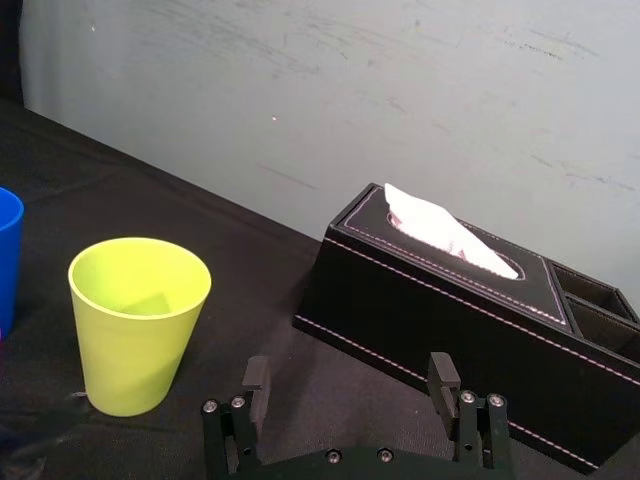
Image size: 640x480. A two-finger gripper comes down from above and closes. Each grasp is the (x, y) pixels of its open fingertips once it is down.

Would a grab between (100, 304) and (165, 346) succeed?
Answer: No

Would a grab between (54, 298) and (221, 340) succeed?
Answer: Yes

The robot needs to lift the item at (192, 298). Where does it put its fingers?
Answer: [[42, 315], [222, 319]]

